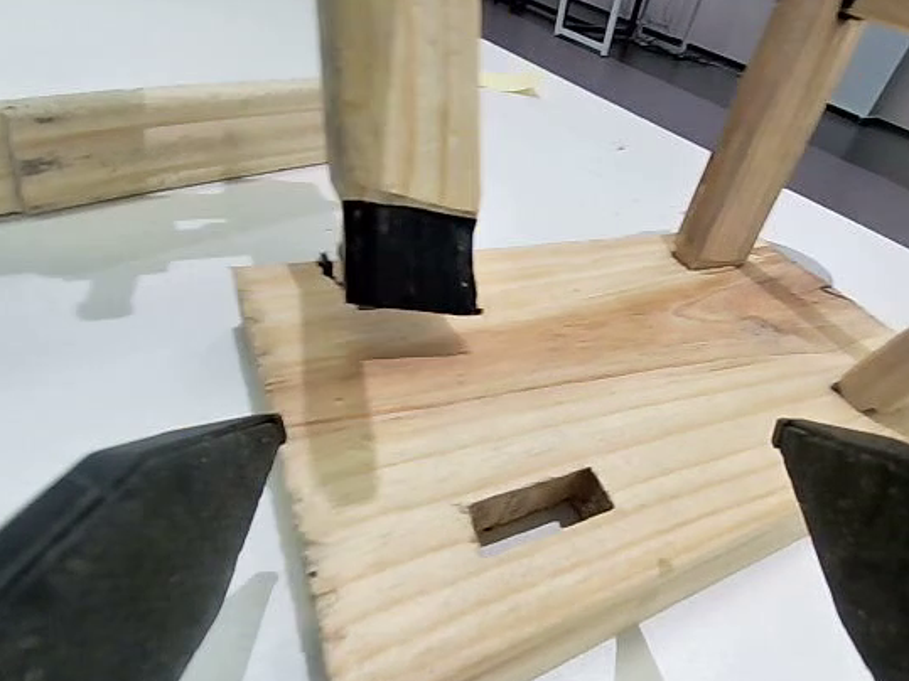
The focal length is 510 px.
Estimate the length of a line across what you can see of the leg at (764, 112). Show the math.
Physical span ≈ 3.5 cm
Edge pixels: (736, 100), (810, 133)
Span in pixels = sqrt((810 - 736)^2 + (133 - 100)^2) = 81 px
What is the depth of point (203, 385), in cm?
15.2
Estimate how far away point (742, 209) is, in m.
0.24
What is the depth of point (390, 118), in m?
0.11
